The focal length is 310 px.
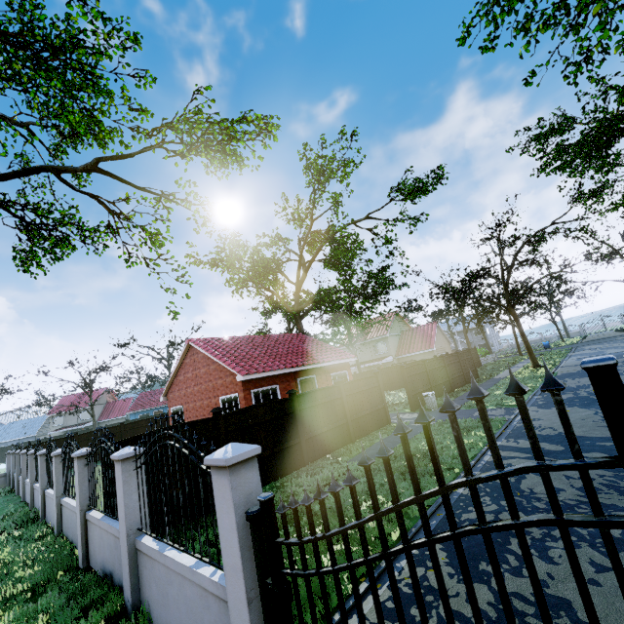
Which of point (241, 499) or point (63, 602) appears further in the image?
point (63, 602)

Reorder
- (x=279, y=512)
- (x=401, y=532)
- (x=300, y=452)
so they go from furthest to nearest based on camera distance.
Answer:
1. (x=300, y=452)
2. (x=279, y=512)
3. (x=401, y=532)

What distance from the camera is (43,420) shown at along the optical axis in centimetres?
6150

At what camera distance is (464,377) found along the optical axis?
77.6 ft

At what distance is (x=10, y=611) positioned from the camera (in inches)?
228

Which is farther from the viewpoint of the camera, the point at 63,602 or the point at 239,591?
the point at 63,602

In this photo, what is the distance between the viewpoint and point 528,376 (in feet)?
70.8

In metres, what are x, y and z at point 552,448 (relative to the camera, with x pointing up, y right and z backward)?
(-3.58, 6.33, -8.22)

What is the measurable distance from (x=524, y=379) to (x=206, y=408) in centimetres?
2078

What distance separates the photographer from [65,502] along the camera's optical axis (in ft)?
28.6

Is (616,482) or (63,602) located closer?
(63,602)

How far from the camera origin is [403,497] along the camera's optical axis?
6910 millimetres

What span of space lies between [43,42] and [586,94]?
41.4 metres

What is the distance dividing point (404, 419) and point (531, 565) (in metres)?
15.0

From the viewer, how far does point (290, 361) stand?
20.0 m

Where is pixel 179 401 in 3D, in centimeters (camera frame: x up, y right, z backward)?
(-635, -941, -2222)

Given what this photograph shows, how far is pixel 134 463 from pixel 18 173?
17722 millimetres

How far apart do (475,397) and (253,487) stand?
2.51 metres

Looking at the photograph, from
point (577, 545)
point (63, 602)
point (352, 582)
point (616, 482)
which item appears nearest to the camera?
point (352, 582)

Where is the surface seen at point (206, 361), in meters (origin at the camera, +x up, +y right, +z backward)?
(-3.12, -6.70, -19.77)

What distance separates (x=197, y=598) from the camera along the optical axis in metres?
3.67

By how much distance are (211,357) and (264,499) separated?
17039mm

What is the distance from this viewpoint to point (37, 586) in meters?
6.60
